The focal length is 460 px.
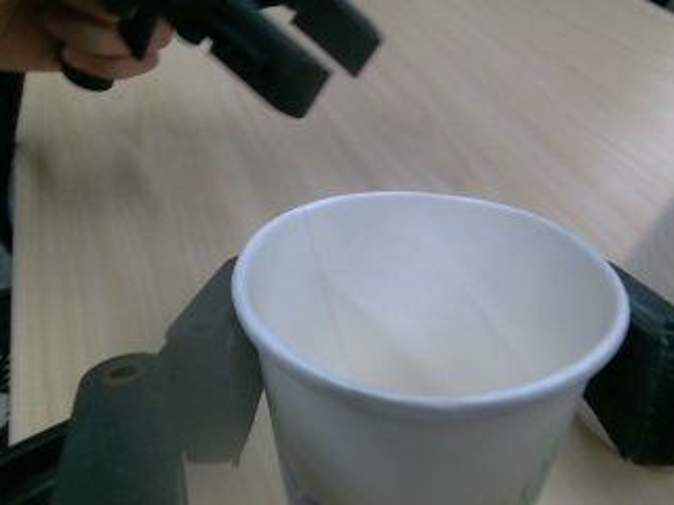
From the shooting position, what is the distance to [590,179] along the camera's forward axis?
0.929ft

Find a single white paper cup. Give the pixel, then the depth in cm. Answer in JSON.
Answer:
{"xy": [432, 285], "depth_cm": 10.1}

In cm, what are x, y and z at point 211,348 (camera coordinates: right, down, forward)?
(-1.9, 1.4, 7.0)

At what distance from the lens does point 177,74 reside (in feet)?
1.225

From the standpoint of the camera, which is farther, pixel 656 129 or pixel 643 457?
pixel 656 129

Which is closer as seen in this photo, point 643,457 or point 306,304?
point 643,457

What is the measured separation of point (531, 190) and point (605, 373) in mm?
223

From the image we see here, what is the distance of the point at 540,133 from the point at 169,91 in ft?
0.910

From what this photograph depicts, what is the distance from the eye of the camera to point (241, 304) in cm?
7.1

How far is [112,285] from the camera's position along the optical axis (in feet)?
0.797

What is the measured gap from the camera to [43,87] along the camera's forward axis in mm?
361

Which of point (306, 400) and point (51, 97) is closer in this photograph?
point (306, 400)

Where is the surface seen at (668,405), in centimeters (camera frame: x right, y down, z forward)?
(5.0, 2.3, 6.5)

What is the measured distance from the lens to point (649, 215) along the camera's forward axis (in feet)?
0.858

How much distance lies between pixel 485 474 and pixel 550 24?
0.489 metres

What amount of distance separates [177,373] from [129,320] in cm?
17.5

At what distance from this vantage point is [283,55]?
150 mm

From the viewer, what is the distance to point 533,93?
0.351 meters
